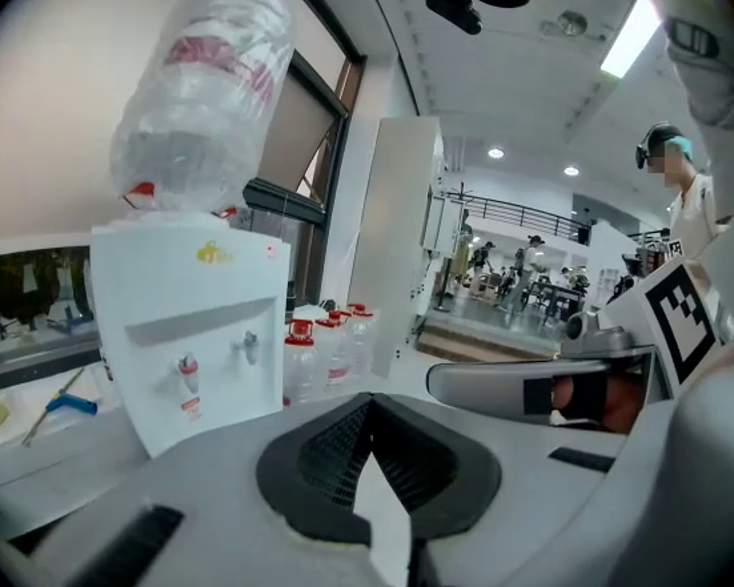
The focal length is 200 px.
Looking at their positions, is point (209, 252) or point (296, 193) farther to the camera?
point (296, 193)

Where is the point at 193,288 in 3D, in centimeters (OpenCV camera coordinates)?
(-21.5, -0.7, 20.5)

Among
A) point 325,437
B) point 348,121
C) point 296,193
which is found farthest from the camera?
point 348,121

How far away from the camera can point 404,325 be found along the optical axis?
1.403 m

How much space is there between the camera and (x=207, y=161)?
0.700 ft

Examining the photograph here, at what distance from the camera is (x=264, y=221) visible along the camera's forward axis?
1181mm

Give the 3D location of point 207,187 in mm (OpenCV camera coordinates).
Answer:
(-247, -165, 241)

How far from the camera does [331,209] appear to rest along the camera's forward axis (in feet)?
4.659

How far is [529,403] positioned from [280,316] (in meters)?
0.392

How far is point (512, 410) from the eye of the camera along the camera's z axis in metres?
0.080

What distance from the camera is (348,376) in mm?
1093

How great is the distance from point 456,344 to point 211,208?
7.211 feet

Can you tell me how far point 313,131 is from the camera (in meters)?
1.184

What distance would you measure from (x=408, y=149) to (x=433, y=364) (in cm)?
175.7

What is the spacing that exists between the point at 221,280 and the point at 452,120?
10.493ft

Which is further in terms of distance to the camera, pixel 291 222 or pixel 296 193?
pixel 291 222

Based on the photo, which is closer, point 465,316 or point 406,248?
point 406,248

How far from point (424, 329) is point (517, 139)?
277.5 centimetres

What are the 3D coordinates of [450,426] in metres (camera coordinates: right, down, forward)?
(0.034, 0.054, 0.069)

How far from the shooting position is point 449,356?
1.840 metres

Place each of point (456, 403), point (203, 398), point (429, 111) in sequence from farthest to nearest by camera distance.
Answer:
1. point (429, 111)
2. point (203, 398)
3. point (456, 403)

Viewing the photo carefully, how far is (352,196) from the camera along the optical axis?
53.71 inches

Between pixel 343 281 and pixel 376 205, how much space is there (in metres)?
0.585
